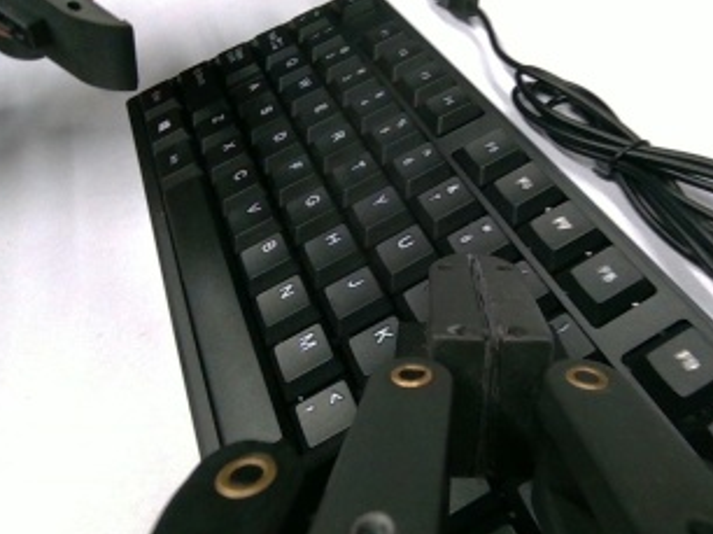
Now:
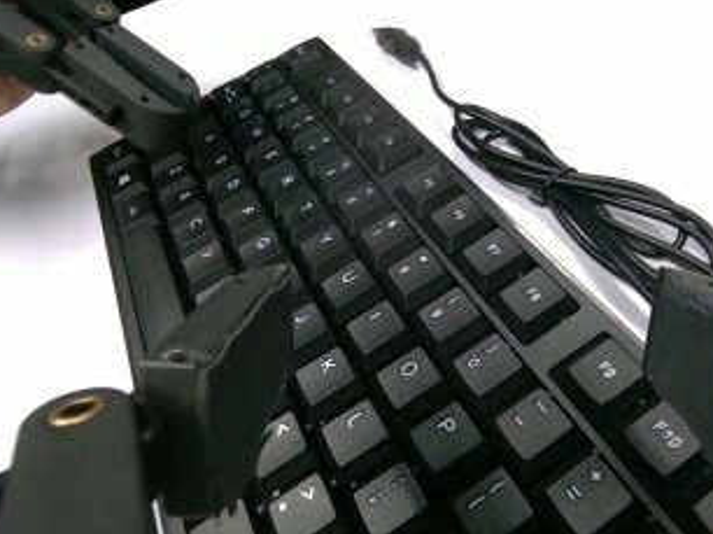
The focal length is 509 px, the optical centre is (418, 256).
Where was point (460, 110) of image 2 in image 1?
[522, 71]
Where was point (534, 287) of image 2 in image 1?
[608, 267]
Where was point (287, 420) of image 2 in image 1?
[340, 389]
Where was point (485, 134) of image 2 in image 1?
[549, 98]
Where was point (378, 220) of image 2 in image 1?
[437, 184]
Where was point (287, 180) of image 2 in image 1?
[338, 136]
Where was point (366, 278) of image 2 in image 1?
[425, 245]
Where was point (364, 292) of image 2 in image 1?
[422, 260]
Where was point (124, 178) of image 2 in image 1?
[164, 124]
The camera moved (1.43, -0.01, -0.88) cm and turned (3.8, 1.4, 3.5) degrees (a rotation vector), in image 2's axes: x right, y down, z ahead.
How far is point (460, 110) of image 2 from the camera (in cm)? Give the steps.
Same point in image 1: (522, 71)
Lens distortion: small
Corrected for the turn = (522, 71) rotated by (-3.8, -1.4, -3.5) degrees = (497, 104)
Shift in x = 497 - 460 = 37 px
Pixels from centre = 497 - 418 = 79 px
Depth = (focal length * move right - pixels from centre * move ahead) / shift = (509 * 1.43 - 79 * (-0.88)) / 37 = (727.87 - (-69.52)) / 37 = 797.39 / 37 = 21.6 cm
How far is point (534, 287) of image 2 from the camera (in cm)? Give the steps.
Same point in image 1: (608, 267)
Lens distortion: small
Corrected for the turn = (608, 267) rotated by (-3.8, -1.4, -3.5) degrees = (596, 289)
Shift in x = 596 - 534 = 62 px
Pixels from centre = 596 - 418 = 178 px
Depth = (focal length * move right - pixels from centre * move ahead) / shift = (509 * 1.43 - 178 * (-0.88)) / 62 = (727.87 - (-156.64)) / 62 = 884.51 / 62 = 14.3 cm
